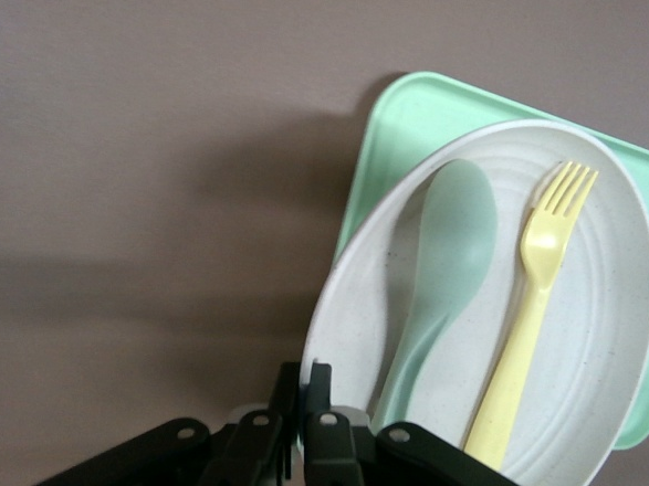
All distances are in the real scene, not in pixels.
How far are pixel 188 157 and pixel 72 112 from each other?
55mm

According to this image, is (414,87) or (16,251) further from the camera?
(414,87)

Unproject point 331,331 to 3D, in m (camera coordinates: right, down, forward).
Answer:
(0.002, 0.031, 0.151)

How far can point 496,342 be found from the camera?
0.627ft

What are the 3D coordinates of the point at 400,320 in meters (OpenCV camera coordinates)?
(0.030, 0.030, 0.166)

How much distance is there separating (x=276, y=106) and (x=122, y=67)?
0.249 ft

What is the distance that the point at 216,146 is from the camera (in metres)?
0.23

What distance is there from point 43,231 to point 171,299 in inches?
2.77

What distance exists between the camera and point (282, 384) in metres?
0.14

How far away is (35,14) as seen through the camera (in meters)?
0.19

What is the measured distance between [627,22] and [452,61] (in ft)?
0.47

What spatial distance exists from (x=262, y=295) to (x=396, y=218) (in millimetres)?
123

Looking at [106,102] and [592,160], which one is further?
[106,102]

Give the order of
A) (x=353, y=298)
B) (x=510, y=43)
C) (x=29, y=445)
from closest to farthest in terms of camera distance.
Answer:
1. (x=353, y=298)
2. (x=29, y=445)
3. (x=510, y=43)

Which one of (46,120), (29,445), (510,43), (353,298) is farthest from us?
(510,43)

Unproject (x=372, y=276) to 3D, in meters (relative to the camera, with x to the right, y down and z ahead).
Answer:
(0.018, 0.012, 0.157)

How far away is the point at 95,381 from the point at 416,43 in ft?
0.86

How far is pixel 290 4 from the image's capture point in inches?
8.62

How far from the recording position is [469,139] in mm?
146

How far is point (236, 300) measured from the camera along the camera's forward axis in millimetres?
250

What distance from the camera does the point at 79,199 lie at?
21.1 cm

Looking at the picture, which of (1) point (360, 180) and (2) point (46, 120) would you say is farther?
(1) point (360, 180)

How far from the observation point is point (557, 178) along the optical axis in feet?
0.58
